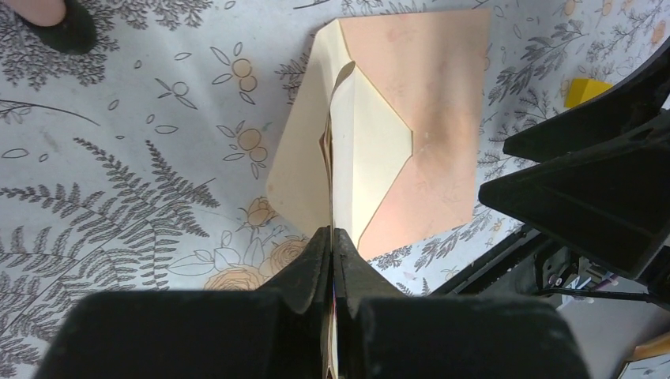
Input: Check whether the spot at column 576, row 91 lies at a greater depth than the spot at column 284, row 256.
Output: Yes
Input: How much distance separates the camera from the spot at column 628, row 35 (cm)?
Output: Approximately 29.9 cm
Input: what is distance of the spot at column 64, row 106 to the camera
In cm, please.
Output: Approximately 14.5 cm
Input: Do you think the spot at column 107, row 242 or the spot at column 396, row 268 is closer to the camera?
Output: The spot at column 107, row 242
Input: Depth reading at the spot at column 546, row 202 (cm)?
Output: Approximately 17.6 cm
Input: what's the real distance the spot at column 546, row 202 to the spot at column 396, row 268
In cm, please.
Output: Approximately 12.6 cm
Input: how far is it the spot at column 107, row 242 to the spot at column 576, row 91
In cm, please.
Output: Approximately 35.7 cm
